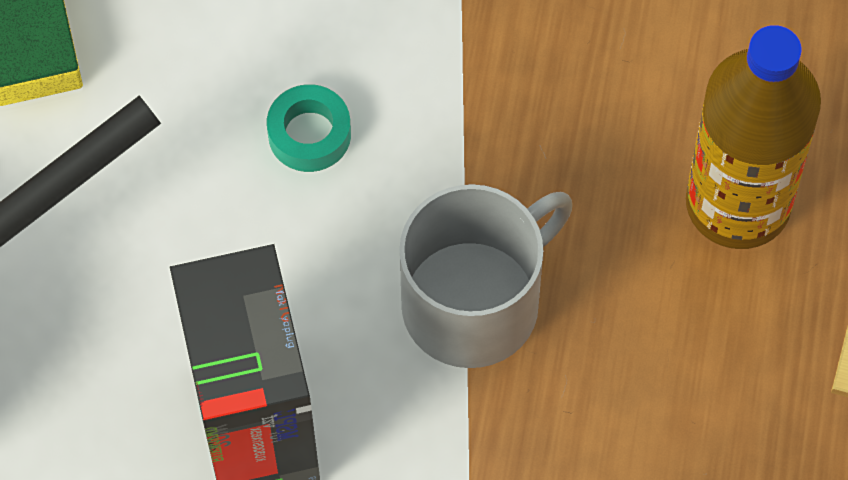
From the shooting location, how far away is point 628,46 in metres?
1.80

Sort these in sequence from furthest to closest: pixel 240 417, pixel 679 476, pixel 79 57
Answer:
pixel 79 57, pixel 679 476, pixel 240 417

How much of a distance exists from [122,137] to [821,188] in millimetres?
455

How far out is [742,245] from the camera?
68.16 inches

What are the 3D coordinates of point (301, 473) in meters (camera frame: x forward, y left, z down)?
(1.646, 0.074, 0.142)

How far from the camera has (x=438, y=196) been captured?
165.8cm

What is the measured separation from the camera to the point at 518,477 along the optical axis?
167.4cm

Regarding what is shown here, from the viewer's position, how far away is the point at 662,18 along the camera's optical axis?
1.80m

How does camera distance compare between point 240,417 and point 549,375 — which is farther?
point 549,375

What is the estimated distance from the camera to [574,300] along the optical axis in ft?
5.65

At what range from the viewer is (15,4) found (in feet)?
5.82

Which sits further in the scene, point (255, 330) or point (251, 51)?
point (251, 51)

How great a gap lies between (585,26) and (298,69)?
0.19 meters

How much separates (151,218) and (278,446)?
22.3cm

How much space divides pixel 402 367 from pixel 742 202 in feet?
0.78

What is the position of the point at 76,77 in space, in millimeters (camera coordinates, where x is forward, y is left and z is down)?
(1769, 227, -106)

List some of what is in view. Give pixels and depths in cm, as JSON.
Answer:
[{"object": "bottle", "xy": [753, 141], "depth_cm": 160.1}, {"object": "box", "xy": [247, 366], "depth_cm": 154.0}]

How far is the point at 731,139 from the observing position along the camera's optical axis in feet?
5.27
